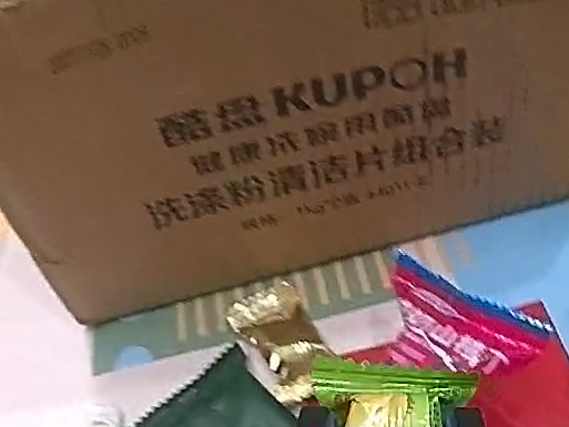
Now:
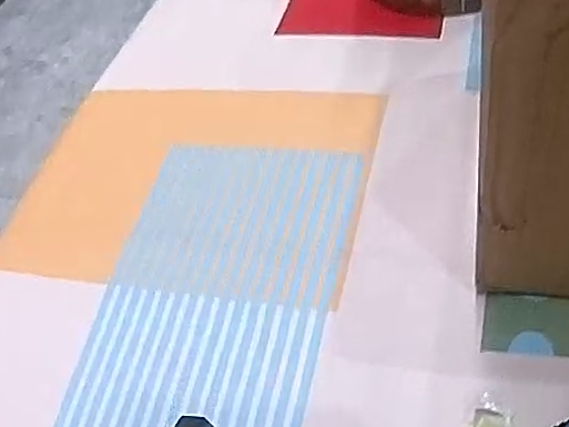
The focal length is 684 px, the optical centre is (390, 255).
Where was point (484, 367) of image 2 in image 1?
[97, 388]
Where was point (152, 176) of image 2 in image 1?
out of view
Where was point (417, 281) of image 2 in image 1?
[41, 335]
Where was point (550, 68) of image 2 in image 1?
out of view
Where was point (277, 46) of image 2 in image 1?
out of view
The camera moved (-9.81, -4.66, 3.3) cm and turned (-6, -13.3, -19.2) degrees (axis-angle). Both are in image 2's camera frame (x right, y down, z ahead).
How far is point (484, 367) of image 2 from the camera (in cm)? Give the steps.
Match in image 1: (97, 388)
Lens distortion: too large to triangulate
Depth by eye ≈ 24.6 cm
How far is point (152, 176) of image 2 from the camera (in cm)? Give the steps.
Match in image 1: out of view, so can't triangulate
Depth by eye ≈ 31.7 cm
